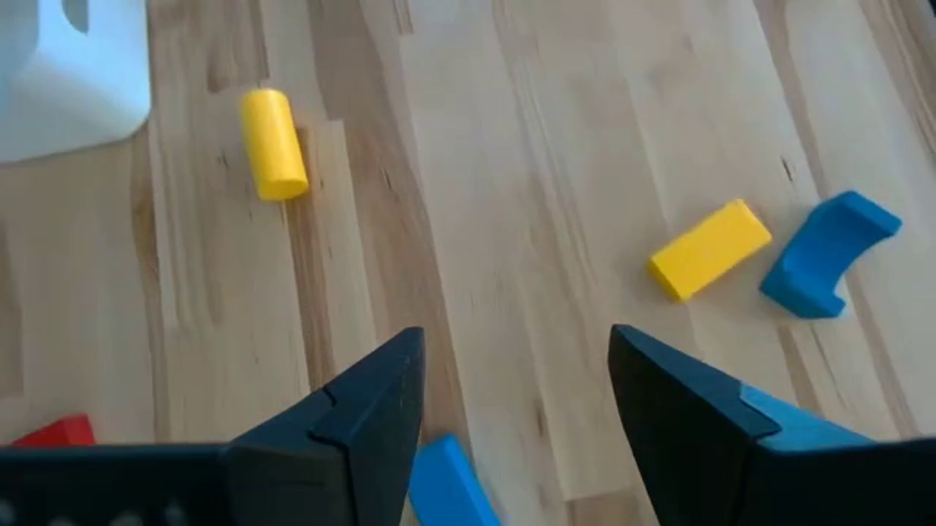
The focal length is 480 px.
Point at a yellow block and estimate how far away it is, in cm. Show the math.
Position in the image: (729, 235)
Edge pixels: (661, 283), (755, 218)
Span in pixels = sqrt((755 - 661)**2 + (283 - 218)**2) = 114 px
Real span ~ 6.2 cm
Depth = focal length * real span / span in pixels = 480 * 6.2 / 114 = 26.1 cm
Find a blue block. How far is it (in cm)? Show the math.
Position in the image: (850, 224)
Edge pixels: (791, 310), (868, 200)
Span in pixels = sqrt((868 - 791)**2 + (310 - 200)**2) = 134 px
Real span ~ 6.7 cm
Depth = focal length * real span / span in pixels = 480 * 6.7 / 134 = 24.0 cm
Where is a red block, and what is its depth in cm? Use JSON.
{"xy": [69, 431], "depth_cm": 27.6}
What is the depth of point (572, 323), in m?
0.273
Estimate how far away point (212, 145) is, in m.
0.311
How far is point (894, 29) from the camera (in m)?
0.282
